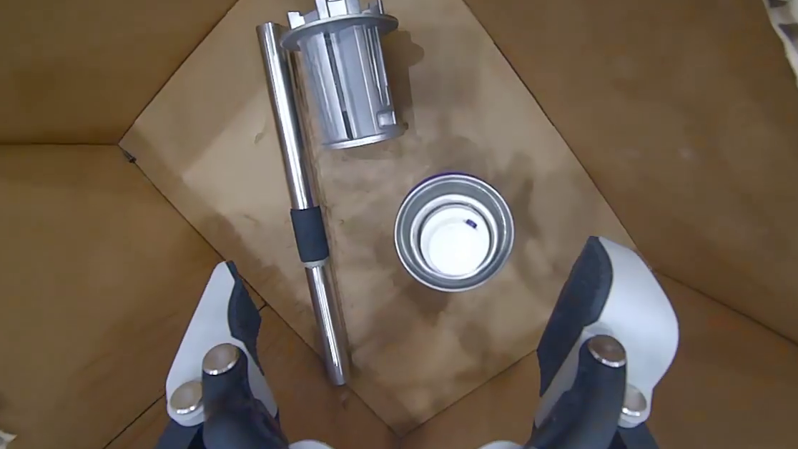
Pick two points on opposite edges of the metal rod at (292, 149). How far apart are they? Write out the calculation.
Physical size ≈ 22.8 cm
Edges: (266, 23), (341, 384)
Size in pixels = √((341 − 266)² + (384 − 23)²) = 369 px
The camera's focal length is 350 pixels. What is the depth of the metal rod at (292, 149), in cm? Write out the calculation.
Distance = focal length × physical size ÷ size in pixels = 350 × 22.8 ÷ 369 = 21.6 cm
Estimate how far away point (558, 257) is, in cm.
22.8
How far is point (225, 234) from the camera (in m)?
0.23
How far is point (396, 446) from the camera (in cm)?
25.8
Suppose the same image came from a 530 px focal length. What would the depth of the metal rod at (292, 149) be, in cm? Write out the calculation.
Distance = focal length × physical size ÷ size in pixels = 530 × 22.8 ÷ 369 = 32.7 cm
